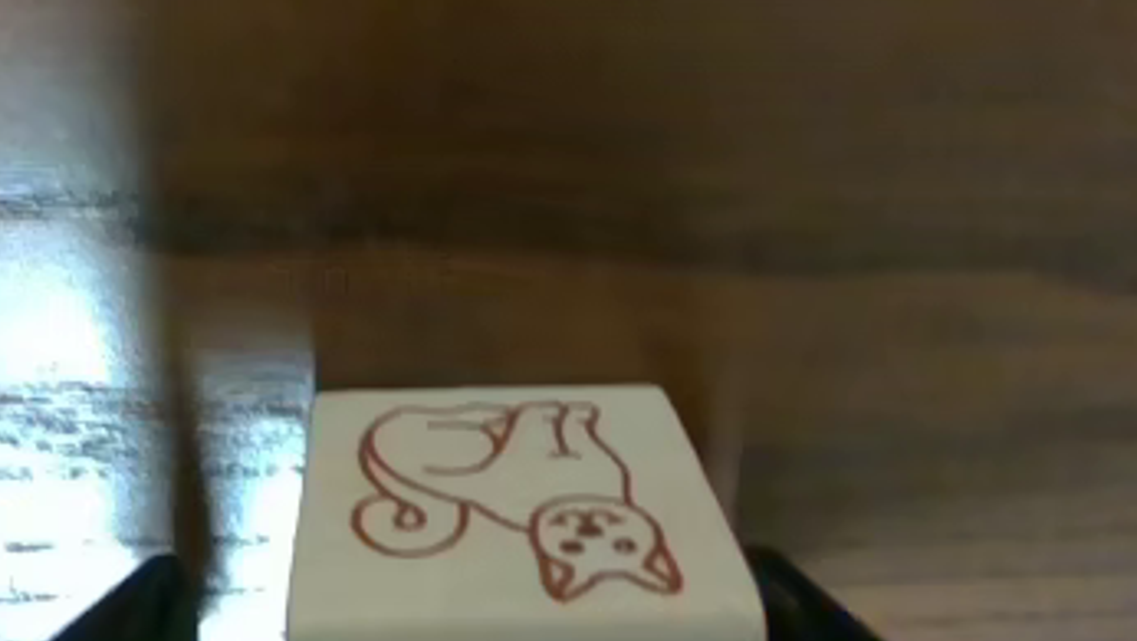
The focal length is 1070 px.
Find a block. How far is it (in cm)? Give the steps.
Location: (524, 606)
Opposite edges: (287, 616), (760, 616)
Size in the image = 760 - 287 = 473 px
Real size ≈ 3.2 cm
Depth = focal length × real size / size in the image = 1070 × 3.2 / 473 = 7.2 cm
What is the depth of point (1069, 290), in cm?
9.0
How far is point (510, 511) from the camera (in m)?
0.079
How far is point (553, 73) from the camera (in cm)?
8.2
